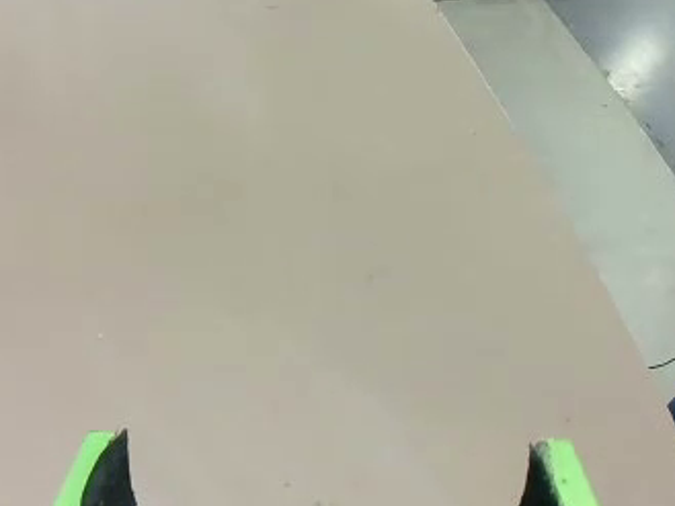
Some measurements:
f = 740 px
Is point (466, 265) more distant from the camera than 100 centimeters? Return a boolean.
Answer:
False
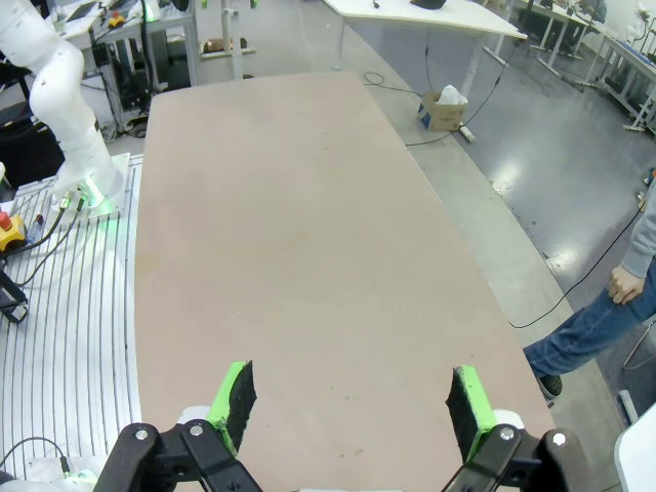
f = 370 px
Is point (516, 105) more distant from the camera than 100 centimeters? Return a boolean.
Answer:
True
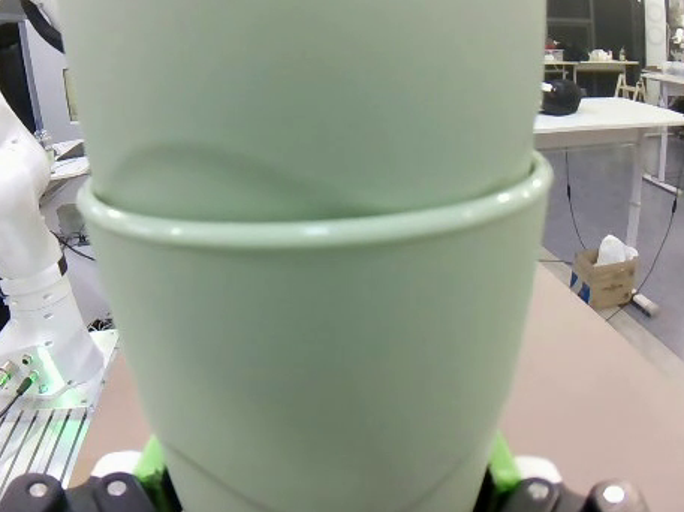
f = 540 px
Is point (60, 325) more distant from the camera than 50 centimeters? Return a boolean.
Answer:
True
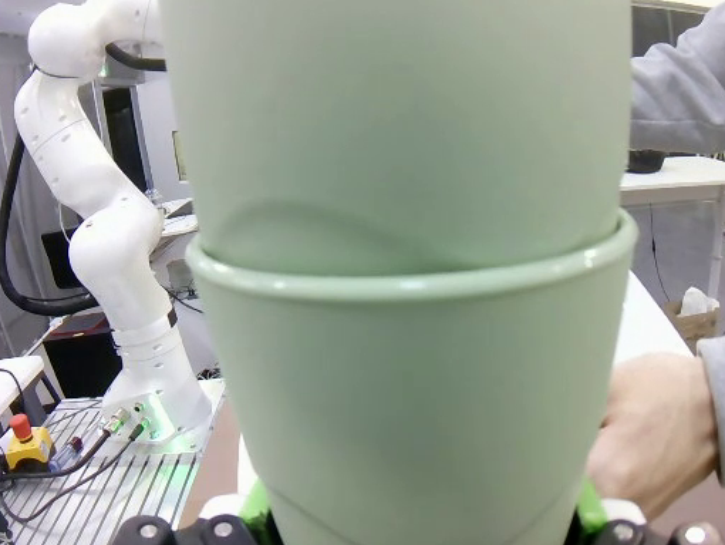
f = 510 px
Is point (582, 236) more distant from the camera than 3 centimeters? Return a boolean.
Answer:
True
